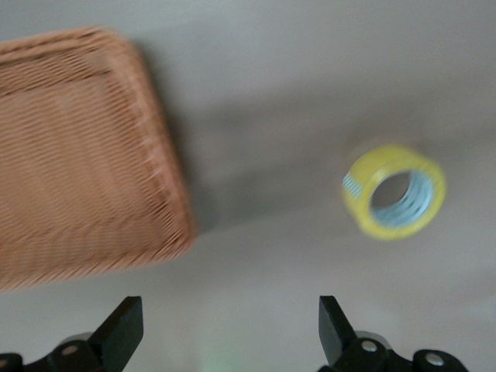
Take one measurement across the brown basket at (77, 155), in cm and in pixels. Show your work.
Physical size ~ 25.0 cm
Edges: (54, 33), (99, 271)
Apparent size = sqrt((99 - 54)**2 + (271 - 33)**2) = 242 px
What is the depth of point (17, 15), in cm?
29.3
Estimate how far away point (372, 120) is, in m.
0.36
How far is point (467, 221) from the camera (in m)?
0.44
